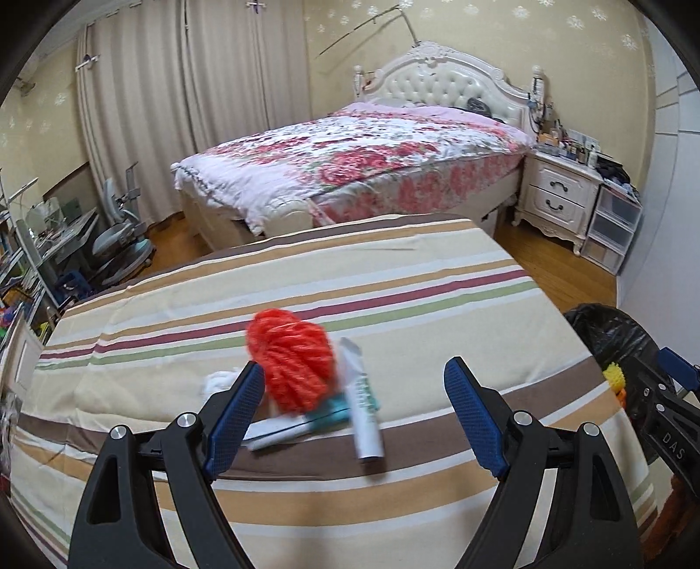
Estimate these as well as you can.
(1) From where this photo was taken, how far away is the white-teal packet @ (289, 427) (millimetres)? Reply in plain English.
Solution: The estimated depth of the white-teal packet @ (289, 427) from the camera is 156 mm.
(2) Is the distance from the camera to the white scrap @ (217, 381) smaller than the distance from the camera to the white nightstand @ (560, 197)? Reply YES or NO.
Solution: YES
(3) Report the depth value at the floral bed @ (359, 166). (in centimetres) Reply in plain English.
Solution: The floral bed @ (359, 166) has a depth from the camera of 61.5 cm.
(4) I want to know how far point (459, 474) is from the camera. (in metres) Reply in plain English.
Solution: Point (459, 474) sits 0.131 m from the camera.
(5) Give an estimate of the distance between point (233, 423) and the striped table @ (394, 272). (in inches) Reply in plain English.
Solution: The actual distance between point (233, 423) and the striped table @ (394, 272) is close to 9.1 in.
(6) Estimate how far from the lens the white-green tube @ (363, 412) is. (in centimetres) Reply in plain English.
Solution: The depth of the white-green tube @ (363, 412) is 15.5 cm.
